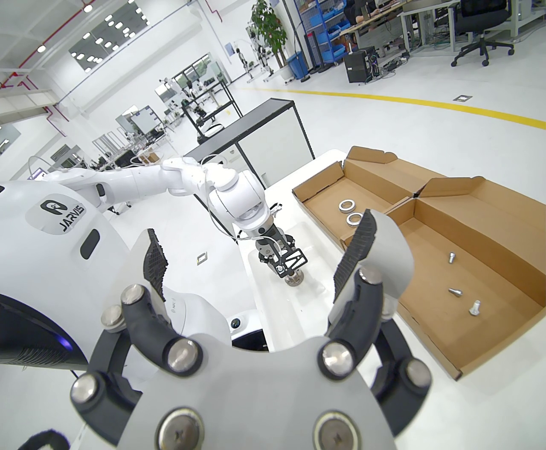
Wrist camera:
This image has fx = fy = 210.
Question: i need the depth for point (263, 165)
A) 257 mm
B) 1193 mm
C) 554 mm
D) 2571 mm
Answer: B) 1193 mm

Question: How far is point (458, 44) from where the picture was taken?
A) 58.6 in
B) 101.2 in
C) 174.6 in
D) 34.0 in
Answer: B) 101.2 in

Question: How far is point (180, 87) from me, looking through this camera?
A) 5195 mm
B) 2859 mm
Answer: A) 5195 mm

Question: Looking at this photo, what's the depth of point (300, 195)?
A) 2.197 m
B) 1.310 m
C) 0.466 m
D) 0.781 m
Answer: D) 0.781 m

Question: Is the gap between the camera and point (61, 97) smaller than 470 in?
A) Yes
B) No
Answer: A) Yes

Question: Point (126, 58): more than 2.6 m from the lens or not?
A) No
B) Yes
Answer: B) Yes

